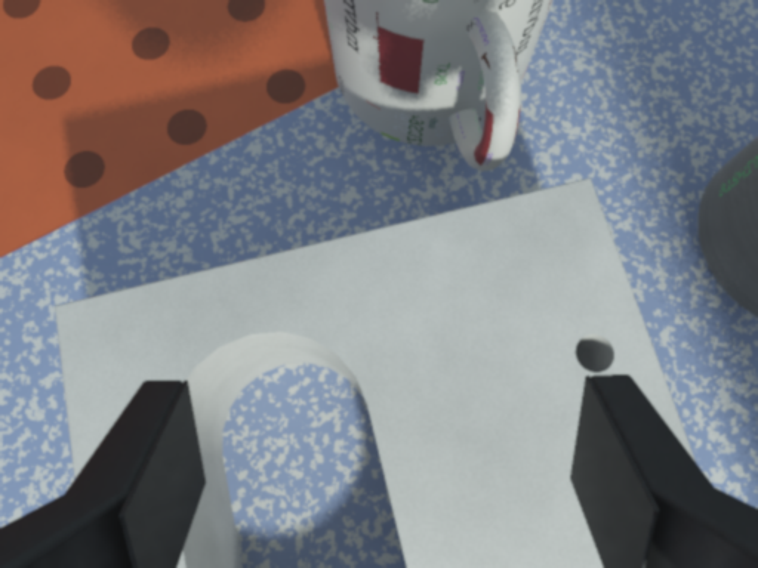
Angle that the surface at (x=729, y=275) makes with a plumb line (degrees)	0
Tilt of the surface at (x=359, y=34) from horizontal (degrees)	89
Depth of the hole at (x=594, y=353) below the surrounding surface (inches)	0.7
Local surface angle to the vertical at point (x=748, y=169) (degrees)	0
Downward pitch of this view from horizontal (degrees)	74
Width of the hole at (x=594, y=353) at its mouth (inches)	0.4
